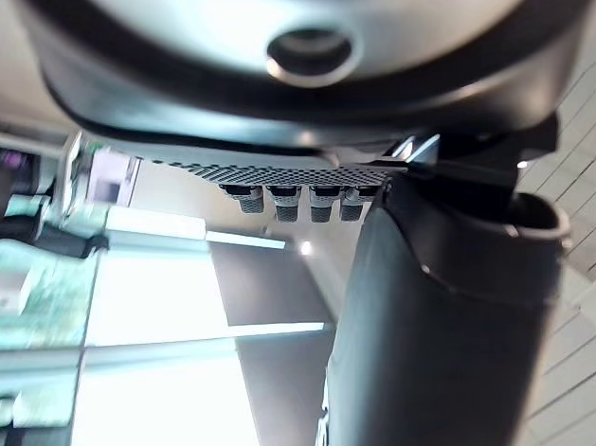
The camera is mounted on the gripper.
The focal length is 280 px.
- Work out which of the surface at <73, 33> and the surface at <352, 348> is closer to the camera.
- The surface at <73, 33>
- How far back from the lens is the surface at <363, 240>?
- 2.8 in
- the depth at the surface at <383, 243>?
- 2.4 in
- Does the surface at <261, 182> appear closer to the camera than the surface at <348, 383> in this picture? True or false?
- False
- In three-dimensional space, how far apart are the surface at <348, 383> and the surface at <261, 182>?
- 2.6 in
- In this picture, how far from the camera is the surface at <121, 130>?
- 2.1 in
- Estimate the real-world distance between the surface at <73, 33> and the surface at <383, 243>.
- 2.4 in
